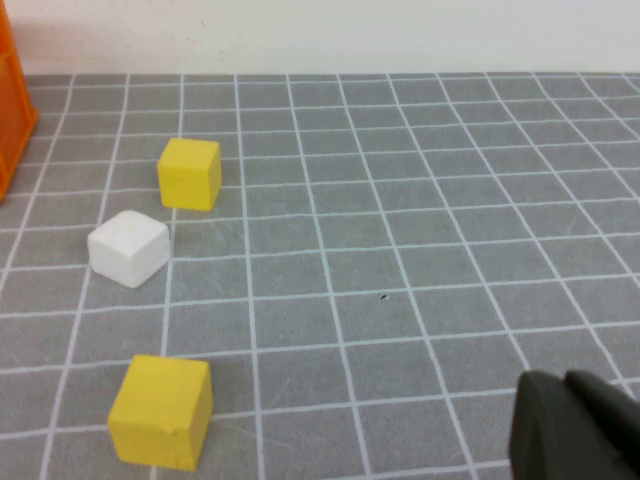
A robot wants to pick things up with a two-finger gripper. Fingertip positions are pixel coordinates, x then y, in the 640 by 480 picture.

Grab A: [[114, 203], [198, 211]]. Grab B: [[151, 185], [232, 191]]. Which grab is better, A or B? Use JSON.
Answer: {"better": "B", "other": "slips"}

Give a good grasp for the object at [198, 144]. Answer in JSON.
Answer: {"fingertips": [[153, 181], [233, 188]]}

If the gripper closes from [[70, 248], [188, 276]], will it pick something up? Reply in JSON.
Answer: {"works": true}

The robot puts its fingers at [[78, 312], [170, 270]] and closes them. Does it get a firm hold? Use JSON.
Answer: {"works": false, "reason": "slips"}

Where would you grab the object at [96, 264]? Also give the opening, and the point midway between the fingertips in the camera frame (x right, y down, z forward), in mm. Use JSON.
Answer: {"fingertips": [[90, 279], [177, 244]], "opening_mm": 58, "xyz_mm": [-114, 5, 380]}

